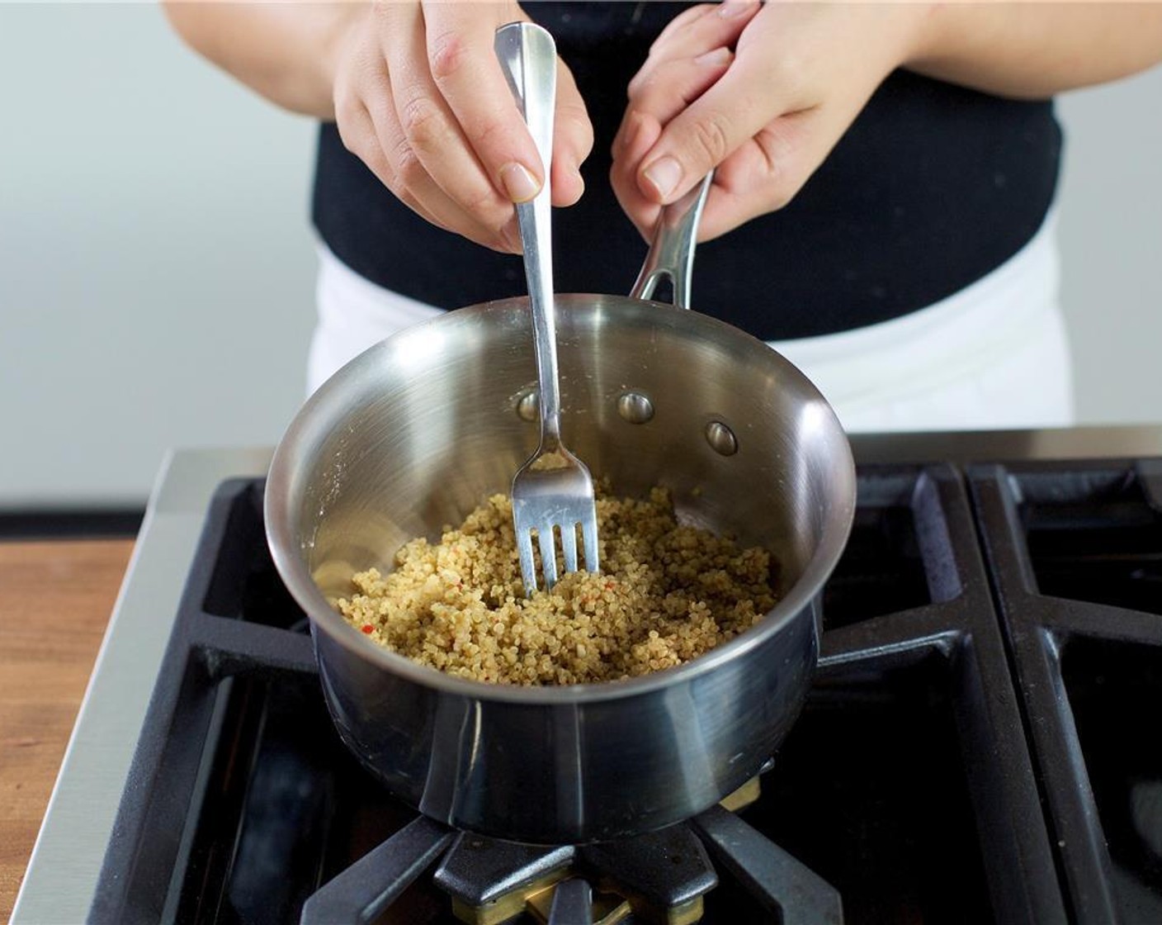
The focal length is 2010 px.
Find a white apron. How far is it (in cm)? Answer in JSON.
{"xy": [860, 366], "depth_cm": 83.3}
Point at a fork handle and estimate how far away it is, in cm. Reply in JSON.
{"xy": [536, 214], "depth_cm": 62.9}
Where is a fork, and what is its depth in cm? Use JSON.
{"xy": [569, 474], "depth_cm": 64.6}
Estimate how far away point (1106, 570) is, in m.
0.694
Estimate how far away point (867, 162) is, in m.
0.795
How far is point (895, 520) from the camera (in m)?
0.700
